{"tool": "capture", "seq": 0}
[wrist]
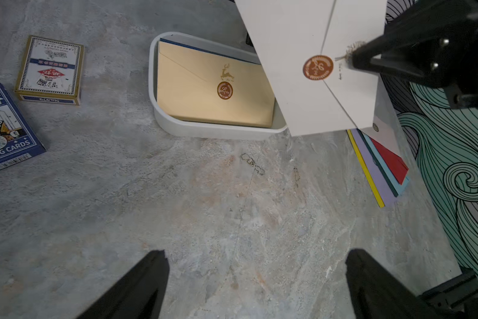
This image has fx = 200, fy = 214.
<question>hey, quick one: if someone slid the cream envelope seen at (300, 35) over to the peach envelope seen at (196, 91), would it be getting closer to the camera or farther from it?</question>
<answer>Farther.</answer>
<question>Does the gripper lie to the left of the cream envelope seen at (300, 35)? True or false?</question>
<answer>True.</answer>
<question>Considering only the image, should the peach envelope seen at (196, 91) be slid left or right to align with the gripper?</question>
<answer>Right.</answer>
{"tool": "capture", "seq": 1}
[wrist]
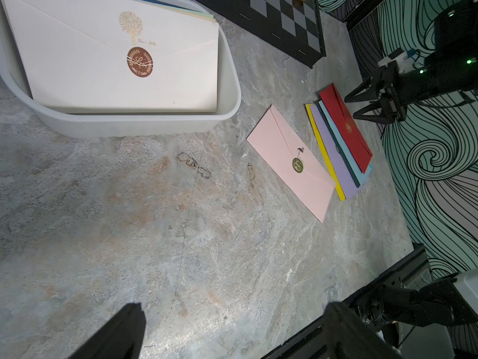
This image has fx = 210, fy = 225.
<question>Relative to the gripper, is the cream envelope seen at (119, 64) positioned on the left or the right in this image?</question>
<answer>Left.</answer>
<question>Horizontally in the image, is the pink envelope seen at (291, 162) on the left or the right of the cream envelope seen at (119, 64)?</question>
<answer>Right.</answer>
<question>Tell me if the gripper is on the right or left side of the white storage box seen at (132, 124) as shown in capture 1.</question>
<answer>Right.</answer>
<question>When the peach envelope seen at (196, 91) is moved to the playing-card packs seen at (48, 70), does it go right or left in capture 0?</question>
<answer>Left.</answer>
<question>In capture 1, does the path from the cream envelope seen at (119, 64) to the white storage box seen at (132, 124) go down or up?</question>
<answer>Down.</answer>
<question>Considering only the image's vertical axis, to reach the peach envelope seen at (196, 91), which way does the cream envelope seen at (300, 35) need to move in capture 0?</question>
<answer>Down.</answer>
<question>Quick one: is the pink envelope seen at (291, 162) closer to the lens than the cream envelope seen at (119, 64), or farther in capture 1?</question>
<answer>Farther.</answer>
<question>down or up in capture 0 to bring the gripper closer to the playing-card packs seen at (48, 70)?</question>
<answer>Up.</answer>
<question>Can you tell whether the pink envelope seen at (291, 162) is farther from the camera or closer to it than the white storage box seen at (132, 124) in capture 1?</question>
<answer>Farther.</answer>
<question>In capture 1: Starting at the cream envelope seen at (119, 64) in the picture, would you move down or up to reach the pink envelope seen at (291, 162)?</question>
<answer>Down.</answer>
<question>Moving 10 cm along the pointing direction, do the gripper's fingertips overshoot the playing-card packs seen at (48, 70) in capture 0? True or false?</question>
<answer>False.</answer>
